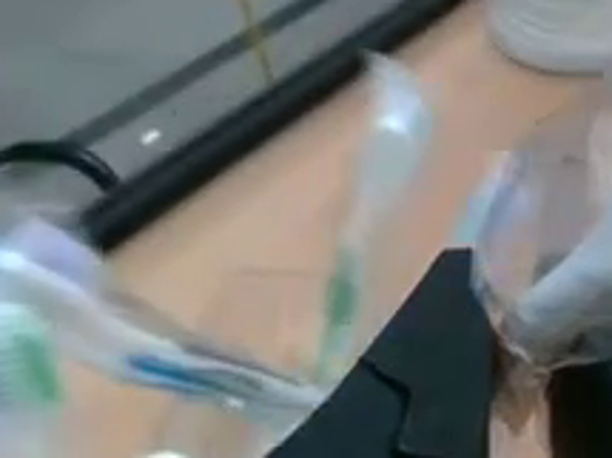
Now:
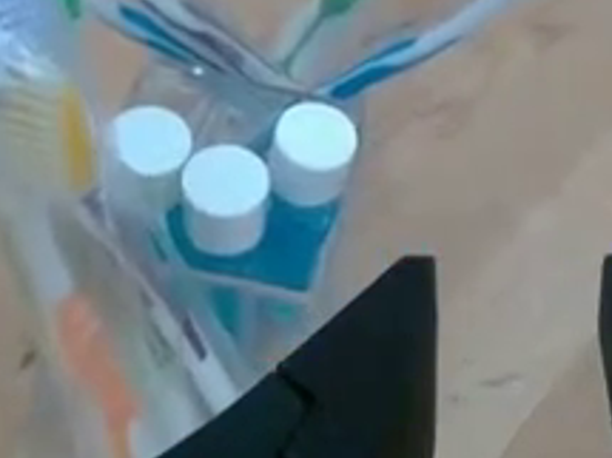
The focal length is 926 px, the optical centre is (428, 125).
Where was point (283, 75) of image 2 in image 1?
[311, 387]
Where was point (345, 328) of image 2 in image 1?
on the gripper
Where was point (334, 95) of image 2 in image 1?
hidden
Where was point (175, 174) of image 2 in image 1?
out of view
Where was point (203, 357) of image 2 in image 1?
out of view
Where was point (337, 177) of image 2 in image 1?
out of view
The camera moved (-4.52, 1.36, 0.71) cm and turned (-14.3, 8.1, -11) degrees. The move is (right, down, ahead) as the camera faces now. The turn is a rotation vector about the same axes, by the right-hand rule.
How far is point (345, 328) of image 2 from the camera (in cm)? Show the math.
Same point in image 1: it moves with the camera, so can't triangulate
Depth by eye ≈ 8.4 cm
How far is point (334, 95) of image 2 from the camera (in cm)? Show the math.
Same point in image 1: hidden, so can't triangulate
Depth by eye ≈ 27.7 cm
